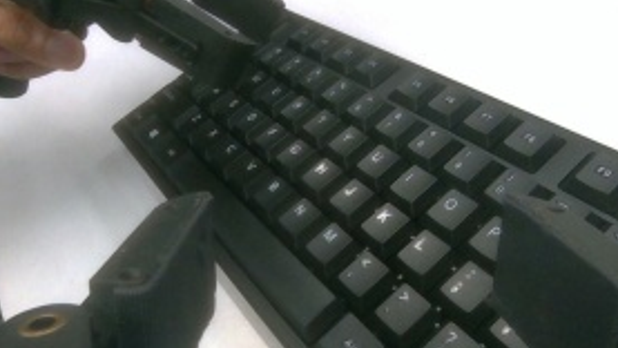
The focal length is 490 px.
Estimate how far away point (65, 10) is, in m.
0.170
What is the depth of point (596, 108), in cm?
20.6
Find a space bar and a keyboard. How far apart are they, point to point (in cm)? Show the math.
Space bar: pixel (282, 275), depth ~ 17.6 cm
Keyboard: pixel (360, 161), depth ~ 19.6 cm
Gap across the image ~ 5.2 cm
Depth gap = 19.6 - 17.6 = 2.0 cm
Straight-line distance = sqrt(gap across the image**2 + depth gap**2) = sqrt(5.2**2 + 2.0**2) = 5.6 cm
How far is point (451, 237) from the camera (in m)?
0.164
